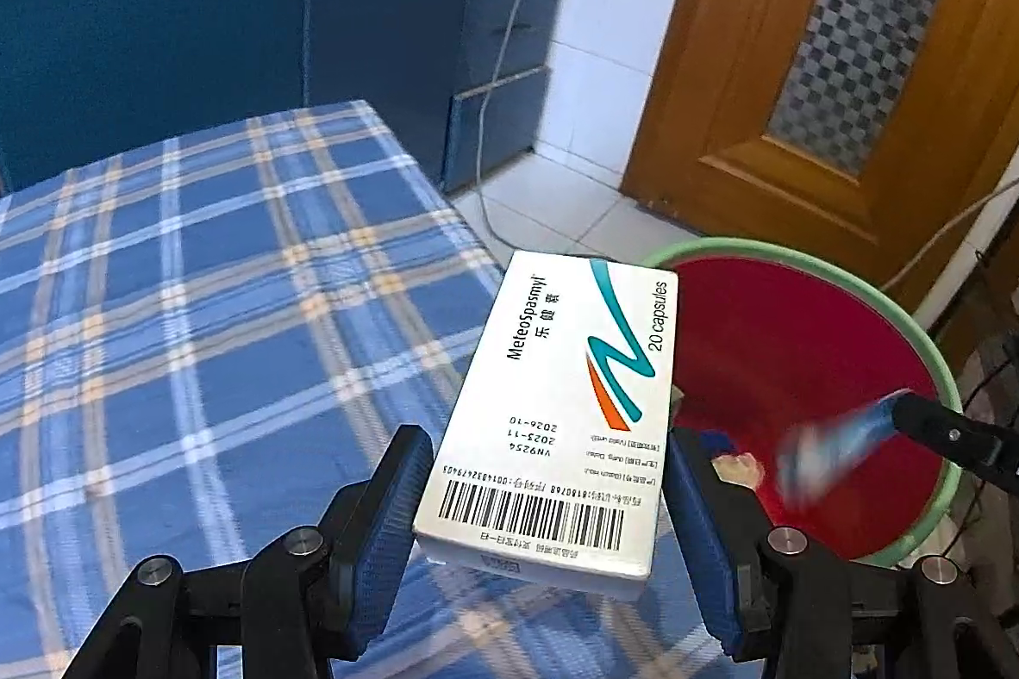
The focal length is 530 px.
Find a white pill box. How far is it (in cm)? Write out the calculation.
Position in the image: (572, 401)
Edges: (456, 402), (666, 439)
Span in the image = √((666 − 456)² + (439 − 402)²) = 213 px
Actual span ≈ 4.8 cm
Distance from the camera = focal length × actual span ÷ span in the image = 530 × 4.8 ÷ 213 = 11.9 cm
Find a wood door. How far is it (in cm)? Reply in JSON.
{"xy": [865, 13], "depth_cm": 85.9}
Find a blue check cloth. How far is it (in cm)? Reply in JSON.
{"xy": [133, 358], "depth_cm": 18.2}
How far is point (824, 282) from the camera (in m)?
0.364
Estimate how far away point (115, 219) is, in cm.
24.1
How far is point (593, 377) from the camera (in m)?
0.124
